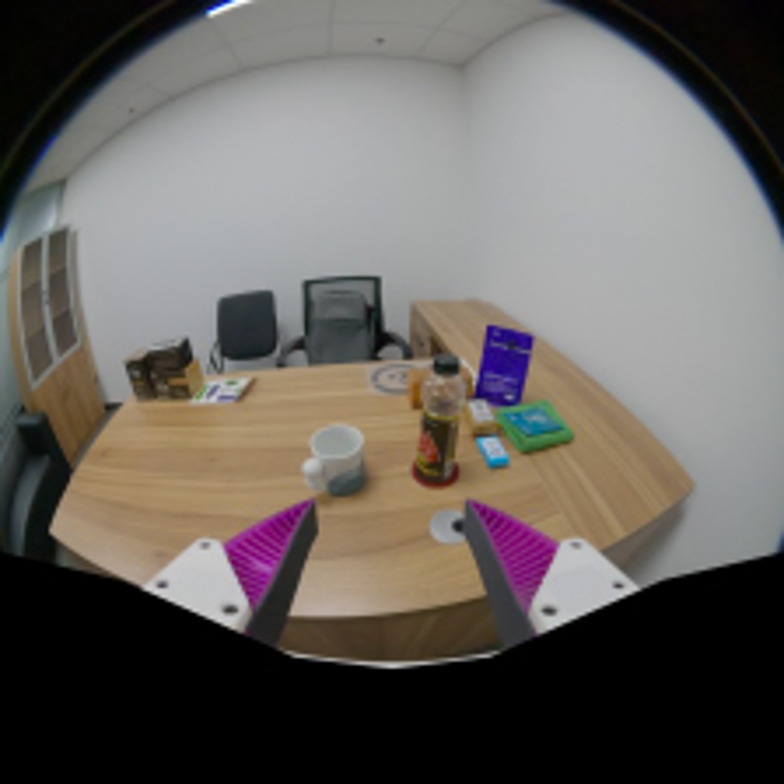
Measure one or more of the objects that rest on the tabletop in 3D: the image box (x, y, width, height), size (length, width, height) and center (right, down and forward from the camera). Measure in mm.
- white mug: [301, 424, 63, 73], [99, 94, 91], [-95, 126, 511] mm

